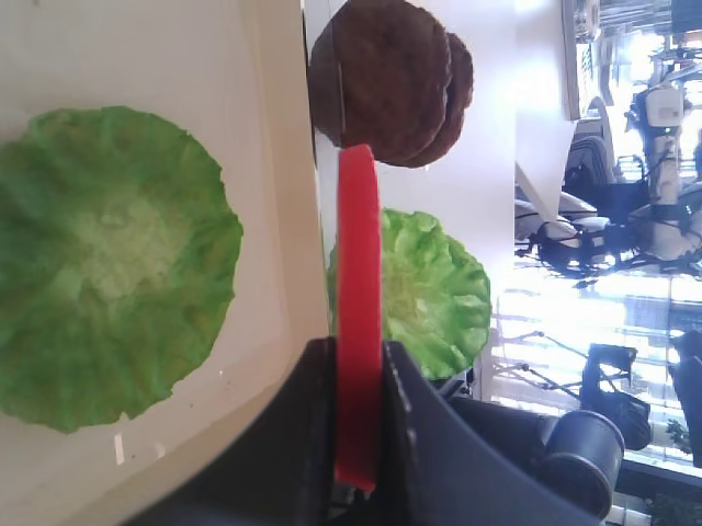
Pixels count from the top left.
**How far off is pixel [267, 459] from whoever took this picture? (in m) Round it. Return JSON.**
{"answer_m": 0.07}

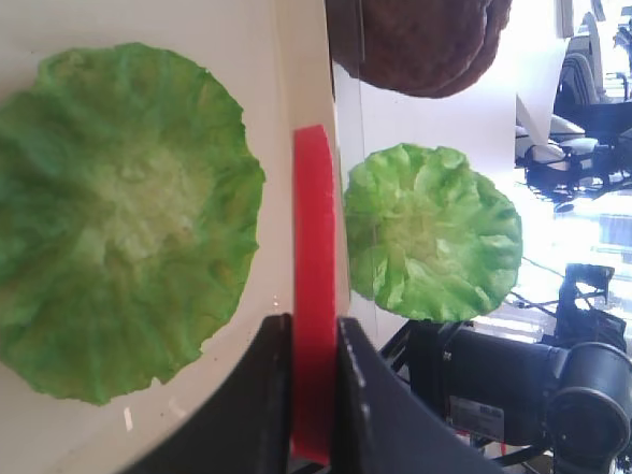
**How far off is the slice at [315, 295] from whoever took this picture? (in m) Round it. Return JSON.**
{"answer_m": 0.10}

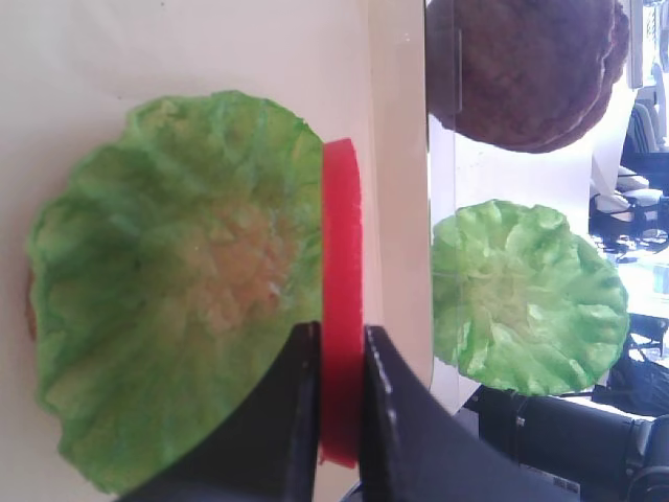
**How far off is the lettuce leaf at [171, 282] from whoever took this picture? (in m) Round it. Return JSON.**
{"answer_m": 0.14}

